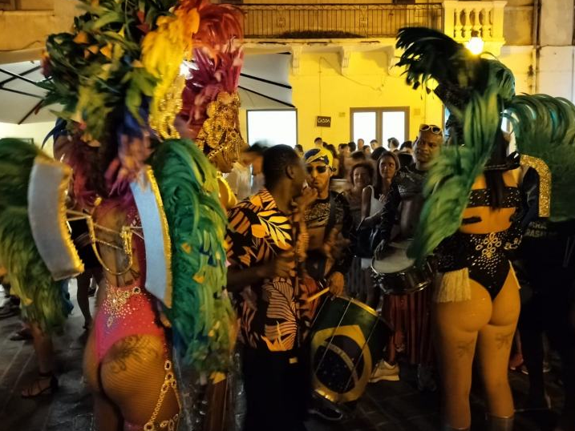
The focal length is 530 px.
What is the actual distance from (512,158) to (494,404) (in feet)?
4.58

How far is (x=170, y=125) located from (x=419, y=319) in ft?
10.1

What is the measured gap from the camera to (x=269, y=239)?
256 centimetres

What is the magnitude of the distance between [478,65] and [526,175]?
108 cm

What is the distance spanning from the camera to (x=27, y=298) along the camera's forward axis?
215cm

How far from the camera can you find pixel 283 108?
14604 mm

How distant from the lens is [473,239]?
9.20 feet

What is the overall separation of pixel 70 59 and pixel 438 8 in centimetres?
1392

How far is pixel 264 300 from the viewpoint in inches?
105

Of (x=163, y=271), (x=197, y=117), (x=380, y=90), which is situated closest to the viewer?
(x=163, y=271)

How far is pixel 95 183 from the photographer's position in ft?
6.94

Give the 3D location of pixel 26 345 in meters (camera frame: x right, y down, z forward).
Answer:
(-2.87, 1.43, 5.82)

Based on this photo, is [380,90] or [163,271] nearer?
[163,271]

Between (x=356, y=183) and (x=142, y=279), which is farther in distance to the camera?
(x=356, y=183)

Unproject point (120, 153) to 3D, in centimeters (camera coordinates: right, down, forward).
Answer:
(-62, -23, 195)

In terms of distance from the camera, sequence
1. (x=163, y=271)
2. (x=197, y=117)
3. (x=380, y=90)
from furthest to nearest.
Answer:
(x=380, y=90) > (x=197, y=117) > (x=163, y=271)

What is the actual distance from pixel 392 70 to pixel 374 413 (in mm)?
11952

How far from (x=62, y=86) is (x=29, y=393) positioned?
346 cm

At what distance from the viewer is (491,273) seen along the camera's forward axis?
9.24ft

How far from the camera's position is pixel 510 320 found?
290cm

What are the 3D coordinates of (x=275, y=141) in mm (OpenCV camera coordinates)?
(-335, -2072, 14646)

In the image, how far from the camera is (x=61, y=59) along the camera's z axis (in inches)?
80.3

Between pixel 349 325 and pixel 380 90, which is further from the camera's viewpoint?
pixel 380 90
